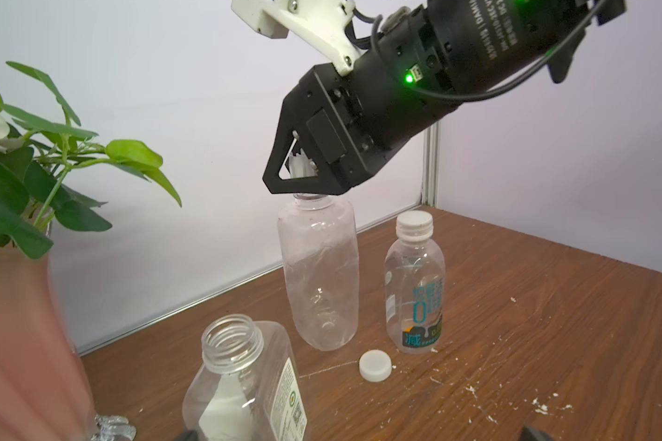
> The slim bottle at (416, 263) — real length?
~16.5 cm.
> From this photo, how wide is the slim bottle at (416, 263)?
~6.7 cm.
